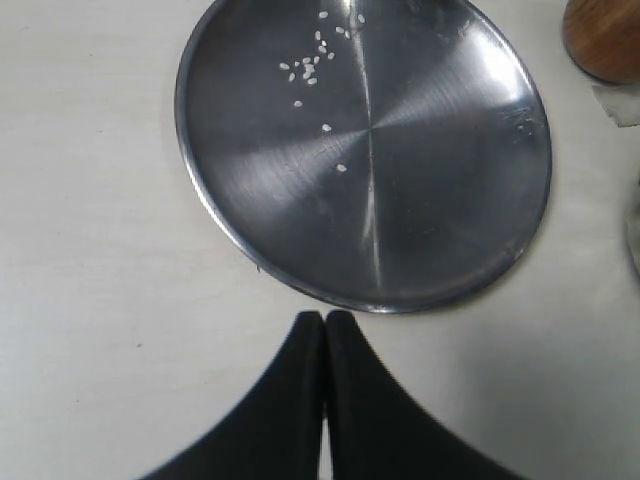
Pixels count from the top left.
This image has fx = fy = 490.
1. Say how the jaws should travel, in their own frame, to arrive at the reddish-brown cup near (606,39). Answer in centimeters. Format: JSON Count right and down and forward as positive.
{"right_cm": 16.2, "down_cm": -6.8, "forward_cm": 19.9}
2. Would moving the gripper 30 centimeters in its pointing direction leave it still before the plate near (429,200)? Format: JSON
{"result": false}
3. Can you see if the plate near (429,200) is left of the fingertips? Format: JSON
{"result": false}
